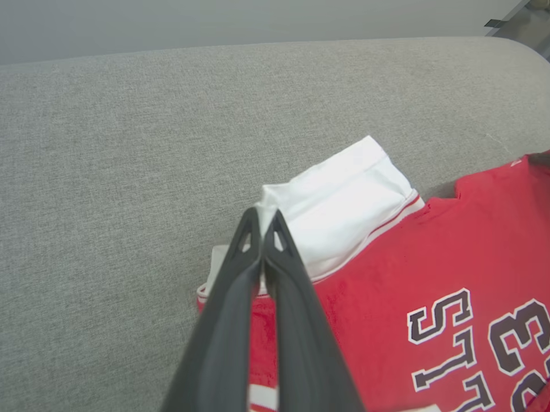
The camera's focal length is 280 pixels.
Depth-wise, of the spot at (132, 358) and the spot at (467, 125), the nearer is the spot at (132, 358).
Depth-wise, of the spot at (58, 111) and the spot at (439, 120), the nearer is the spot at (58, 111).
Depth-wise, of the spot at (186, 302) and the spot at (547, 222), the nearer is the spot at (186, 302).
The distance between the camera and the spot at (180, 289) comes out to 18.2cm.
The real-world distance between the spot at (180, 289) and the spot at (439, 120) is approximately 31.9cm.
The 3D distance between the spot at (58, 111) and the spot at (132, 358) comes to 19.8cm.
